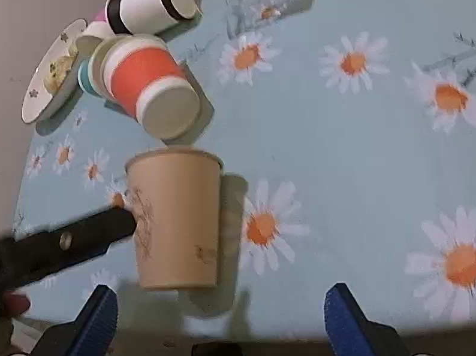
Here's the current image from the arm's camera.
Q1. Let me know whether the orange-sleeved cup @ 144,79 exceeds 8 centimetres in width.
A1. No.

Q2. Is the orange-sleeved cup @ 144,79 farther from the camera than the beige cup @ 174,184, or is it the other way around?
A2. The orange-sleeved cup is further.

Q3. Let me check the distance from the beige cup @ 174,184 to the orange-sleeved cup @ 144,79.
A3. It comes to 0.117 metres.

